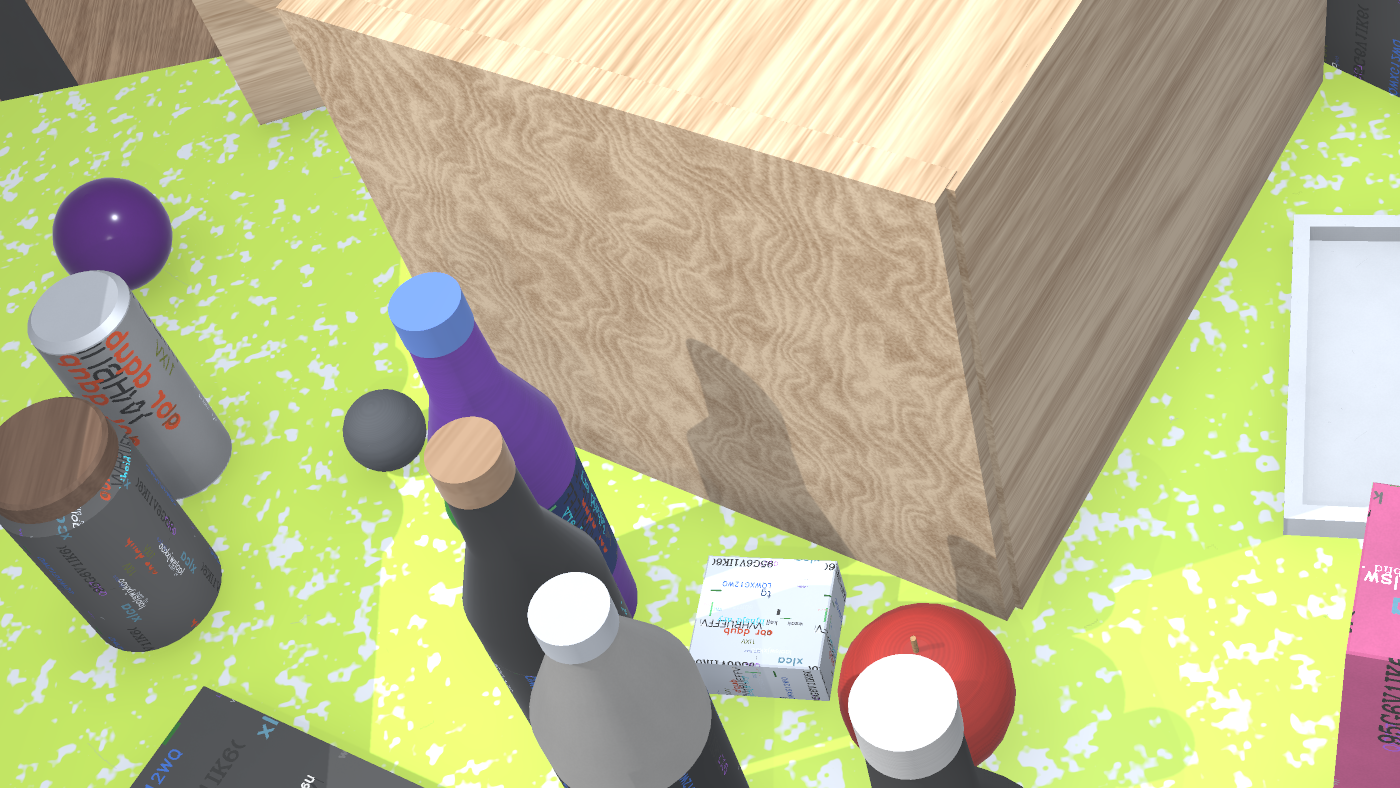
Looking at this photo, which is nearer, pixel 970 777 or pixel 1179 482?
pixel 970 777

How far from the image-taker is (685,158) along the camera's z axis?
0.73 meters

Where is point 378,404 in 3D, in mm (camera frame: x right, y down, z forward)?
(-164, 5, 986)

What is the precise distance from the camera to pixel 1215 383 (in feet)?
3.07

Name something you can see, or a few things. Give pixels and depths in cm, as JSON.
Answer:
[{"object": "ball", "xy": [384, 430], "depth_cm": 98.1}]

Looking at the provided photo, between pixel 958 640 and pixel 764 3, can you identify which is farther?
pixel 958 640

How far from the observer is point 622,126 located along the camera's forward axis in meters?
0.73

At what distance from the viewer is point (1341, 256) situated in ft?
3.16

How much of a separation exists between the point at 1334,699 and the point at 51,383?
713 millimetres

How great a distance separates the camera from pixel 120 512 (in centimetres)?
89.9

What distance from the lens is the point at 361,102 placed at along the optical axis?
833 mm

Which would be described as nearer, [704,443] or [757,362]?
[757,362]

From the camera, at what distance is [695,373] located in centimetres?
85.9

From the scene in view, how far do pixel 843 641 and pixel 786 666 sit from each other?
0.152 ft

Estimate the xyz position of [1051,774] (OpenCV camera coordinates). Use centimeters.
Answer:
(15.1, 16.4, 83.2)

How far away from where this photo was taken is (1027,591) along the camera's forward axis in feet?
2.89

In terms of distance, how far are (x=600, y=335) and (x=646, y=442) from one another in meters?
0.08

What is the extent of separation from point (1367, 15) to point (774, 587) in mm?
435
